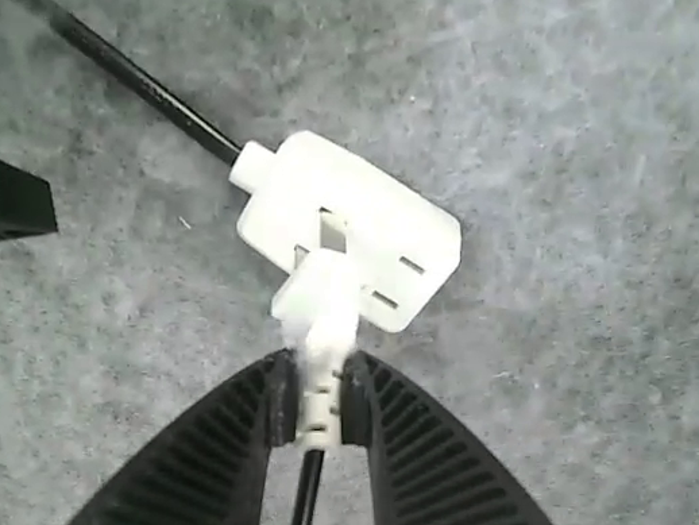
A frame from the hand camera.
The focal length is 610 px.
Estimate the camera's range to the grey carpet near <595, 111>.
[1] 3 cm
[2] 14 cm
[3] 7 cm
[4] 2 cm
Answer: [2] 14 cm
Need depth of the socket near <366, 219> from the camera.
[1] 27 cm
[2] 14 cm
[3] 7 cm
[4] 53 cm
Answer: [2] 14 cm
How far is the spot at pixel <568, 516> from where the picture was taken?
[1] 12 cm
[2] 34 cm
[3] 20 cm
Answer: [3] 20 cm
